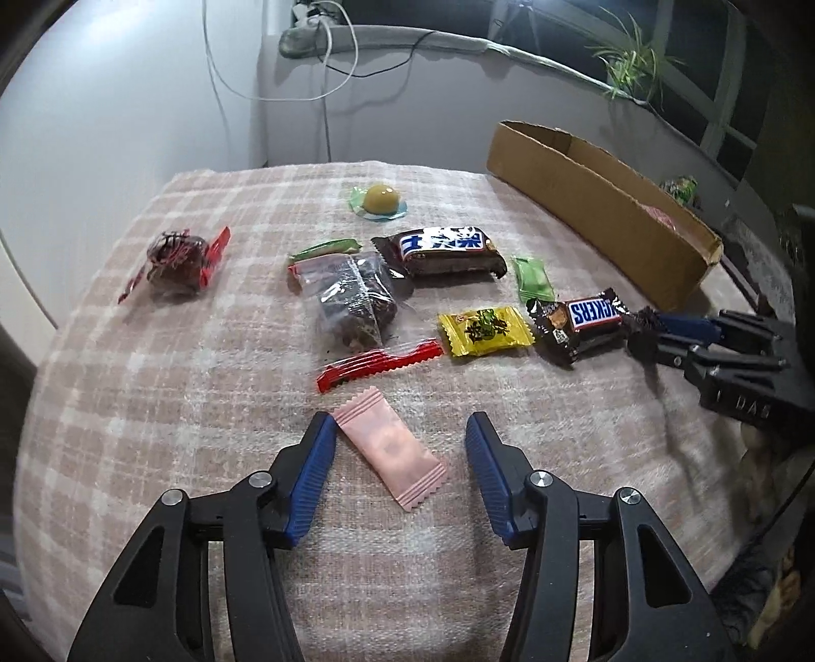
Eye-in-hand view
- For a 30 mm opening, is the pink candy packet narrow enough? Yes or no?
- Yes
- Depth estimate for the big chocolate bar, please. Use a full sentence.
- Along the camera's viewing axis, the big chocolate bar is 167 mm out.
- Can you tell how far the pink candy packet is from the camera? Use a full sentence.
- The image puts the pink candy packet at a depth of 108 mm.
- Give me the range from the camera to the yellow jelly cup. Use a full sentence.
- The distance between the lens and the yellow jelly cup is 210 mm.
